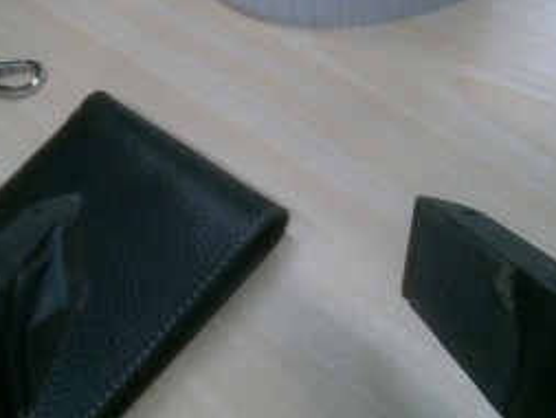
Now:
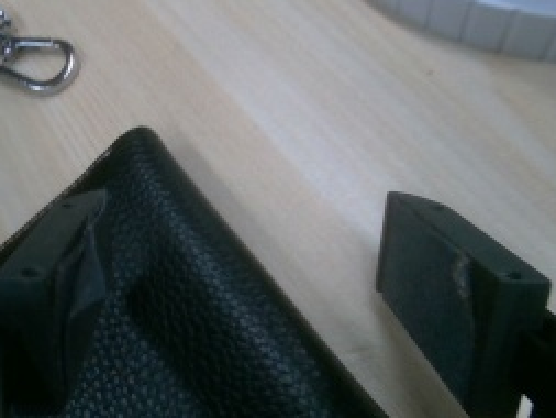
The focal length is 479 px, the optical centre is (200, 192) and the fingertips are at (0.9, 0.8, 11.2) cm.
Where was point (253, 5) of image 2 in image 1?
[167, 24]
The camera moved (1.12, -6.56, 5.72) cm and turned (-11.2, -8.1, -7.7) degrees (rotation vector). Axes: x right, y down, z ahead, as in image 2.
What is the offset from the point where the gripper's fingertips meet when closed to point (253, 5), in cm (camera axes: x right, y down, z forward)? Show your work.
Match in image 1: (167, 24)
Lens distortion: small
With the camera's turn undone = (167, 24) rotated by (11.2, 8.1, 7.7) degrees = (267, -90)
Parallax in y = -90 - 5 = -95 px
Pixels from centre = -90 - 192 = -282 px
Depth = (focal length · move down - pixels from centre · move ahead) / parallax = (479 · (-6.56) - (-282) · 5.72) / (-95) = (-3142.24 - (-1613.04)) / (-95) = -1529.2 / (-95) = 16.1 cm
Right of the camera = (x - centre x) · depth / focal length = (253 - 200) · 16.1 / 479 = 1.8 cm
Down from the camera = (y - centre y) · depth / focal length = (5 - 192) · 16.1 / 479 = -6.3 cm
Offset = (right, down, depth) - fingertips = (1.8, -6.3, 16.1) - (0.9, 0.8, 11.2) = (0.9, -7.1, 4.9) cm
If I closed now, would that point be between the fingertips? no
